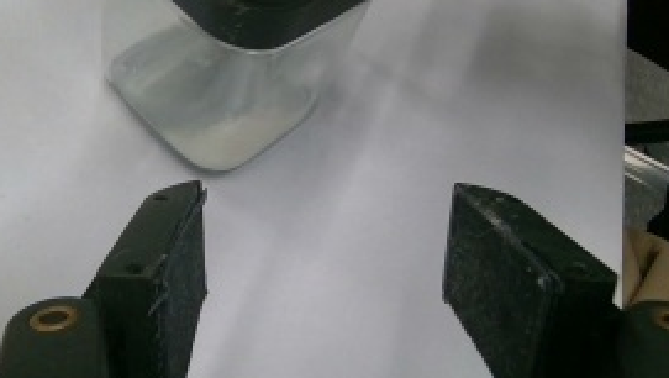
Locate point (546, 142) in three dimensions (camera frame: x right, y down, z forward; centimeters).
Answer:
(10.1, -2.2, 27.1)

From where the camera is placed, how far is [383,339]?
0.190 m

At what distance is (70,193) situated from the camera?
176mm

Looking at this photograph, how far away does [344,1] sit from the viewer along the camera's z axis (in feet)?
0.534

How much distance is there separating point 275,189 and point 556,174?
138mm

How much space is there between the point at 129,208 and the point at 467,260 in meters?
0.125

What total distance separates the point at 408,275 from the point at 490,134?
0.297 ft

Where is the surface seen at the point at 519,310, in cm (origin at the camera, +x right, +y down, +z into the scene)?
(2.8, 1.8, 8.3)

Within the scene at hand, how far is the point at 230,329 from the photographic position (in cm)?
17.2

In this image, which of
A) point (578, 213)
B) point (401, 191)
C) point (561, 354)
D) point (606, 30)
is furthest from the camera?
point (606, 30)

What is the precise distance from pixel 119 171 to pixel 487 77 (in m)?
0.186

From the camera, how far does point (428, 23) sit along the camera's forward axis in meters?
0.286

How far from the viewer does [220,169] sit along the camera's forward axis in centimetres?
19.9

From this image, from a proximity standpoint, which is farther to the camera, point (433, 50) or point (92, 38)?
point (433, 50)

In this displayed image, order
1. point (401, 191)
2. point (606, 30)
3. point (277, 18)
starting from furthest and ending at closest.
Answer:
point (606, 30), point (401, 191), point (277, 18)

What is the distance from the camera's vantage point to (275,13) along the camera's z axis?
140 mm

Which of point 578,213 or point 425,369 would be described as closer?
point 425,369

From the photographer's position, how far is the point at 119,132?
0.195 meters

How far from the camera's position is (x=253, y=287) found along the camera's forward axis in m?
0.182

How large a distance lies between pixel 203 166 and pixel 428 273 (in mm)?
95

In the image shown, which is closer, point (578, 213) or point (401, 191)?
point (401, 191)

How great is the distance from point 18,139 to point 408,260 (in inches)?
5.92

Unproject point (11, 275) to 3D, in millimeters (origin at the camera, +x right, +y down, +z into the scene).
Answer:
(-101, 27, 156)
